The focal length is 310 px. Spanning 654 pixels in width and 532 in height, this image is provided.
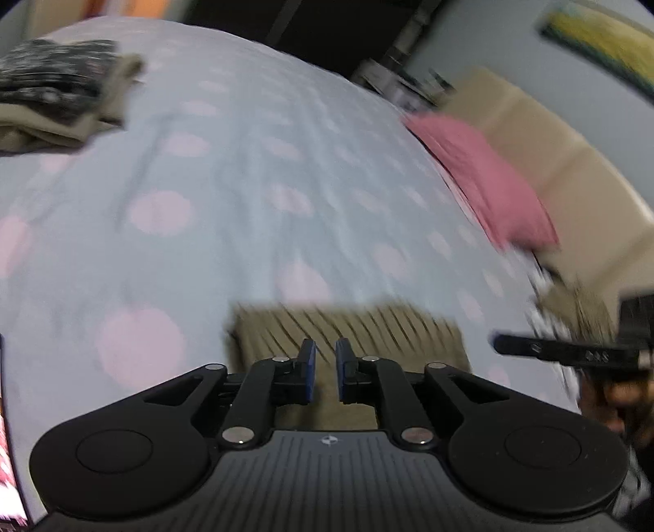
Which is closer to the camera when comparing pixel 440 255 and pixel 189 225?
pixel 189 225

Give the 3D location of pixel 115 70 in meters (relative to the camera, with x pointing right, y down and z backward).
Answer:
(-0.290, -0.274, -0.262)

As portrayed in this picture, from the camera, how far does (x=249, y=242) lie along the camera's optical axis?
292 millimetres

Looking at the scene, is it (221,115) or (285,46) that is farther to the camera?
(285,46)

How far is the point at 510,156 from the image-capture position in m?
1.012

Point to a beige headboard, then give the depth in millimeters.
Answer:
[572, 172], 783 millimeters

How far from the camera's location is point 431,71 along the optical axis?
1562 mm

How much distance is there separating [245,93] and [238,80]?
7.0 centimetres

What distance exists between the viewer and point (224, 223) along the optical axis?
0.291 metres

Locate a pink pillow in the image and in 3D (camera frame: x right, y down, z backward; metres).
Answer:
[482, 184], at (0.438, -0.256, -0.773)

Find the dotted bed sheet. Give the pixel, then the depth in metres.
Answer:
[245,184], 0.343 metres

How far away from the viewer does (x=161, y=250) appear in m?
0.234

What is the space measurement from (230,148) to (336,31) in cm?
189.7

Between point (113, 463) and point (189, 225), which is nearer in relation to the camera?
point (113, 463)

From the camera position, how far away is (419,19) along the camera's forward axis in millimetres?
1543

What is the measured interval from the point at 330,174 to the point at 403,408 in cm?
43.4

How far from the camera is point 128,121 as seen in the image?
29.9 centimetres

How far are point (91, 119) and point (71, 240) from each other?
17.9cm

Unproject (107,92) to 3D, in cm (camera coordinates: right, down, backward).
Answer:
(-28.1, -22.9, -25.4)

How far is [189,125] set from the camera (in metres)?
0.359
